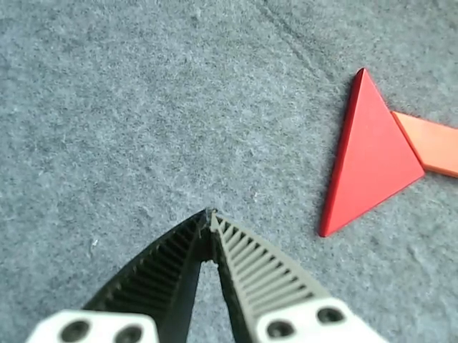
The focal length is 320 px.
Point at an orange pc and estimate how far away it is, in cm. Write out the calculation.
Pixel: (429, 143)
Opposite edges: (420, 161), (431, 121)
Apparent span = sqrt((431 - 420)^2 + (161 - 121)^2) = 41 px
Physical span: about 2.4 cm
Depth = focal length * physical span / apparent span = 320 * 2.4 / 41 = 18.7 cm
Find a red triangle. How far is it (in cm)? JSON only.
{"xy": [368, 157], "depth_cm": 17.2}
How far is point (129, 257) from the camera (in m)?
0.161
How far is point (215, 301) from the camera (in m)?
0.162
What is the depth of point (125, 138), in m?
0.168
